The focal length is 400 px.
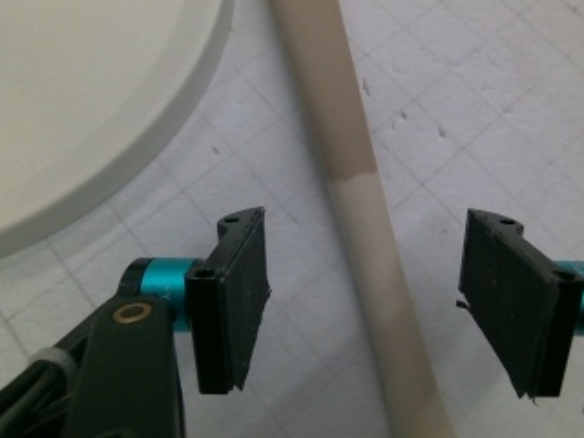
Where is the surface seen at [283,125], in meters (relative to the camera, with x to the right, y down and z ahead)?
(-0.002, -0.031, 0.132)

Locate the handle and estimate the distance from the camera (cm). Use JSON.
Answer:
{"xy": [369, 227], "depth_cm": 11.7}

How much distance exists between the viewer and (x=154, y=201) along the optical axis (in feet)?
0.413

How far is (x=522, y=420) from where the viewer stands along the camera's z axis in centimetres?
10.5

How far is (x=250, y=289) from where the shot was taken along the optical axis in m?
0.085

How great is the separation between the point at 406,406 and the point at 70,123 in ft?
0.413

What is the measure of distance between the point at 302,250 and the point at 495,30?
111 millimetres

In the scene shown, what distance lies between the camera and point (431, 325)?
113mm

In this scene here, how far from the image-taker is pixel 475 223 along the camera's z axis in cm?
8.9

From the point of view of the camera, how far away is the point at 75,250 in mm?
122

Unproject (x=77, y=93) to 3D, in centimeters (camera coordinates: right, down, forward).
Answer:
(-6.4, -3.8, 12.5)

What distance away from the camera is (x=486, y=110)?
0.132 m

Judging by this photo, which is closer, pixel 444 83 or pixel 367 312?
pixel 367 312

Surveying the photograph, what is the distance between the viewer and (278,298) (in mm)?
116

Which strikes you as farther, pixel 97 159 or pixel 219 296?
pixel 97 159

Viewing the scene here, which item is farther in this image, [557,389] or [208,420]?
[208,420]

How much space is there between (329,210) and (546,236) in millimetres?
70

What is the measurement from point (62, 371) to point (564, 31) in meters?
0.185
